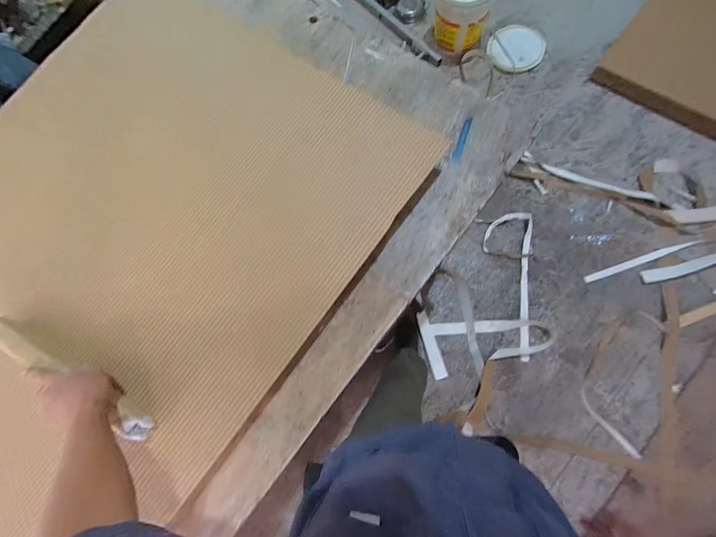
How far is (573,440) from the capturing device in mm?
1283

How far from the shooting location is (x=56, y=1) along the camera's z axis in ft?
5.038

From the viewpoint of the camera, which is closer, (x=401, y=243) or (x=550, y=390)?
(x=401, y=243)

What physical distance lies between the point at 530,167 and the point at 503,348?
34.43 inches

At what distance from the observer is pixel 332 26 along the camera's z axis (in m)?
0.730

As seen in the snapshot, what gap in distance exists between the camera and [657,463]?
1.272 m

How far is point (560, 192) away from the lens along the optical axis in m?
1.439

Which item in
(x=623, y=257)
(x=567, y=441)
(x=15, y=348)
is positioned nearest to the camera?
(x=15, y=348)

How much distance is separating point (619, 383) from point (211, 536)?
60.93 inches

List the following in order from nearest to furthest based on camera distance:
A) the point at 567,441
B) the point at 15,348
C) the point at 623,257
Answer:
the point at 15,348, the point at 567,441, the point at 623,257

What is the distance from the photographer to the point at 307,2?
29.73 inches

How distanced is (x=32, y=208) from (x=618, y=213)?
208.4 cm

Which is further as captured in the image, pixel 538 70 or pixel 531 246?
pixel 538 70

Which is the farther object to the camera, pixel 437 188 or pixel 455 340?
pixel 455 340

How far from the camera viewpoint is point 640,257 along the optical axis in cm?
139.4

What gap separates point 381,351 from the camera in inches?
52.83

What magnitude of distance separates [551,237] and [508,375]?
2.196 ft

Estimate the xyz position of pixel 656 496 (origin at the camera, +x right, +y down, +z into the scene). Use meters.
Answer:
(1.230, 0.941, 1.255)

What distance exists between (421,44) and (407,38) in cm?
8.1

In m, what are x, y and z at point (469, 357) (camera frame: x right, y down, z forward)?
(0.494, 0.395, 1.353)

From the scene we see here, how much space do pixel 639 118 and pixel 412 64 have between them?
4.911 ft

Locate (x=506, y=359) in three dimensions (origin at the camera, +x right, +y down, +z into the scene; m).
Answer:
(0.657, 0.404, 1.350)

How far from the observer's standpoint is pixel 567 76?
155.2 cm
